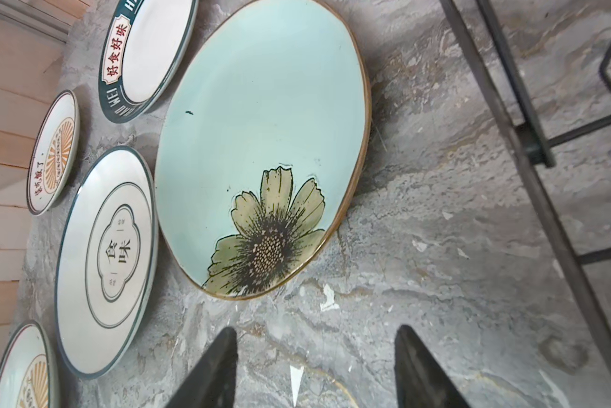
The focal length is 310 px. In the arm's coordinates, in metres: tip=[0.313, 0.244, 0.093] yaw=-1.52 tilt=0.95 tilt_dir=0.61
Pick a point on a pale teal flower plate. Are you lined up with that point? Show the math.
Pale teal flower plate: at (262, 123)
Spot straight below the gripper: (311, 344)
Error right in the picture ≈ -0.093 m
Error up in the picture ≈ 0.117 m
Picture right, in the arm's axes = (cos(yaw), sin(yaw)) = (cos(-1.52), sin(-1.52)) = (0.051, -0.999)
Picture up, in the arm's axes = (-sin(yaw), cos(yaw)) = (0.999, 0.051)
Move = error right · picture right + error up · picture up = -0.093 · (0.051, -0.999) + 0.117 · (0.999, 0.051) = (0.112, 0.099) m
New position = tip + move = (0.313, 0.244) + (0.112, 0.099) = (0.425, 0.343) m
Length of the move = √(0.112² + 0.099²) = 0.149 m
Lined up (within 0.02 m)? 0.149 ≥ 0.02, so no
